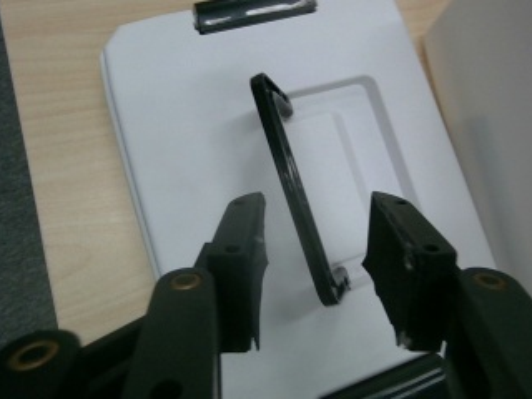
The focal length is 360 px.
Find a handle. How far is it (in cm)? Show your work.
Pixel: (296, 192)
Endpoints: (264, 74), (335, 303)
Apparent size = sqrt((335 - 264)^2 + (303 - 74)^2) = 240 px
Actual size: about 10.3 cm
Distance from the camera = focal length * actual size / apparent size = 360 * 10.3 / 240 = 15.5 cm
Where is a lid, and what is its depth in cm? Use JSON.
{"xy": [180, 125], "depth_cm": 18.4}
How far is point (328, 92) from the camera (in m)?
0.204
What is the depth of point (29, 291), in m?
0.768
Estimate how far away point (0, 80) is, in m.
0.831
